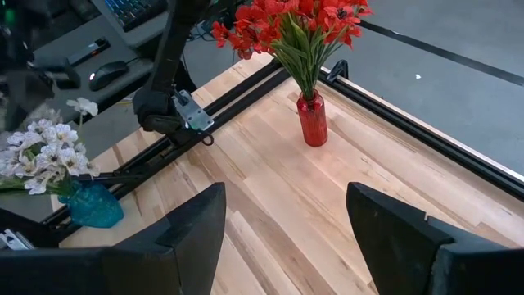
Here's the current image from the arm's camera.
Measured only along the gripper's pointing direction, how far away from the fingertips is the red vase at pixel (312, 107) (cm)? roughly 39.4cm
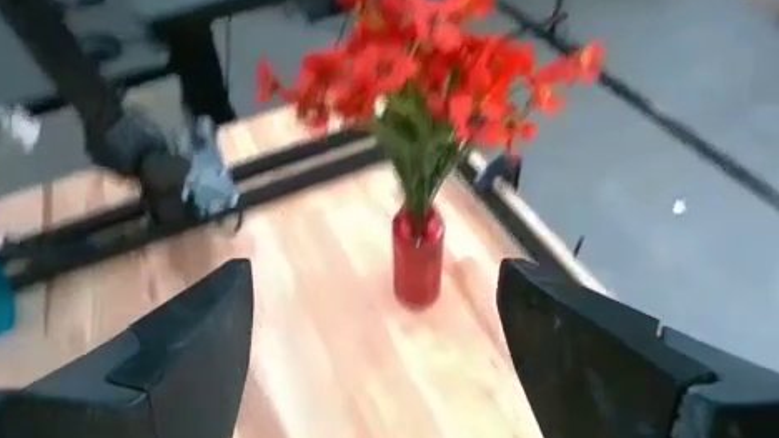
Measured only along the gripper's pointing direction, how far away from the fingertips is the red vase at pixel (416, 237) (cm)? roughly 37.4cm
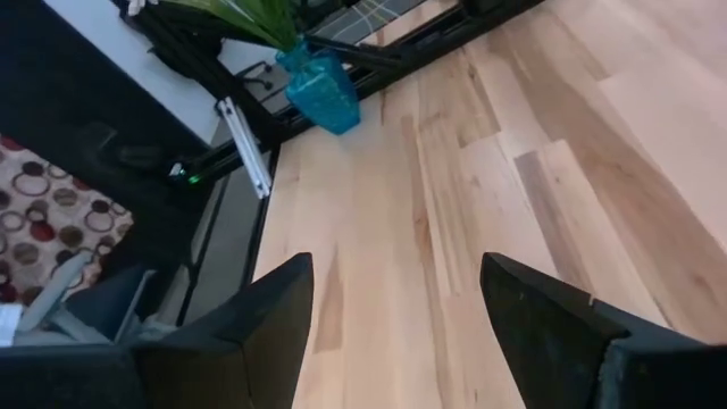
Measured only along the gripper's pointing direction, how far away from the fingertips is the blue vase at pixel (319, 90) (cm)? roughly 38.6cm
